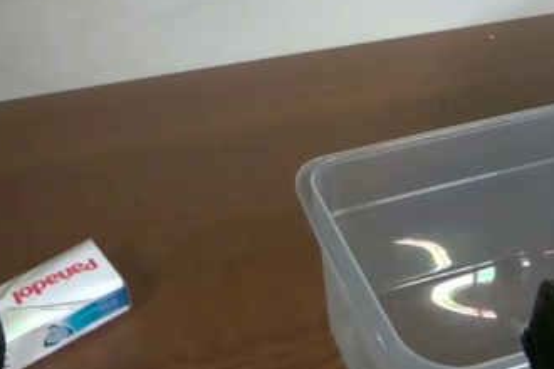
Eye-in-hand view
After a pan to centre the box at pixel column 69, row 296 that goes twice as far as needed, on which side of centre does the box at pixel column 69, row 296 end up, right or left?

right

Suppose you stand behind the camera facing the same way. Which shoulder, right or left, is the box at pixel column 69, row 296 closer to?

left

